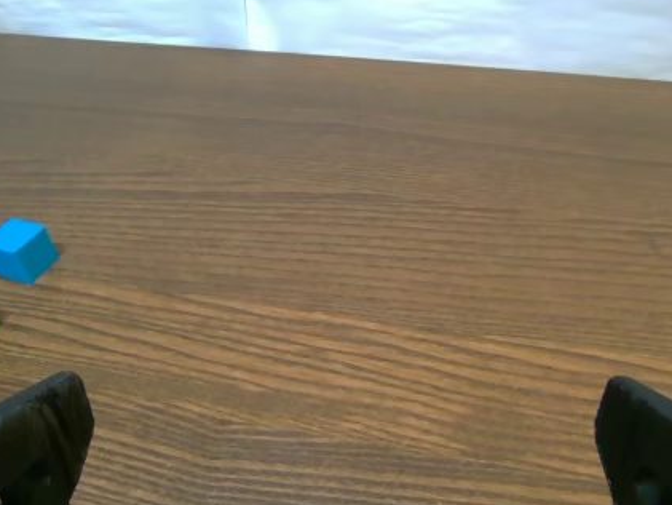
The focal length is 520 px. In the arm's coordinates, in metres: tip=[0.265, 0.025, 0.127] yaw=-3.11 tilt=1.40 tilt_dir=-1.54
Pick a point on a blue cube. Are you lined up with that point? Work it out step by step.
Blue cube: at (19, 251)
Going straight down, the gripper lands: below the image
Error right in the image ~ -0.191 m
Error up in the image ~ 0.172 m
Image right, in the arm's axes = (cos(yaw), sin(yaw)) = (cos(-3.11), sin(-3.11)) = (-1.000, -0.032)
Image up, in the arm's axes = (-sin(yaw), cos(yaw)) = (0.032, -1.000)
Move = error right * image right + error up * image up = -0.191 * (-1.000, -0.032) + 0.172 * (0.032, -1.000) = (0.197, -0.166) m
Target = tip + move = (0.265, 0.025) + (0.197, -0.166) = (0.462, -0.141) m
Distance to move = sqrt(0.197**2 + (-0.166)**2) = 0.258 m
Lined up (within 0.02 m)? 0.258 >= 0.02, so no
